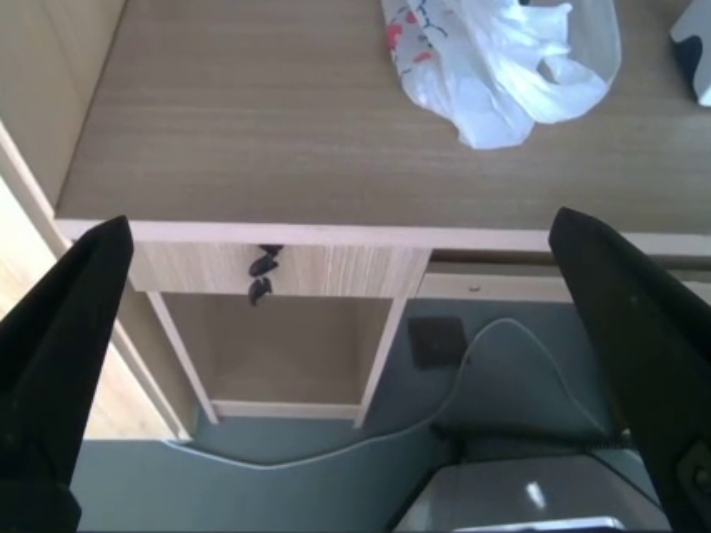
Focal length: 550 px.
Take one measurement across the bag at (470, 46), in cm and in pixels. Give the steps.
Real size ≈ 20.6 cm
Opposite edges: (388, 46), (620, 46)
Size in pixels = 620 − 388 = 232 px
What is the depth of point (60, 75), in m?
0.44
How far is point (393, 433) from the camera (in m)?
1.02
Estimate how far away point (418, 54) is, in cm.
49.4
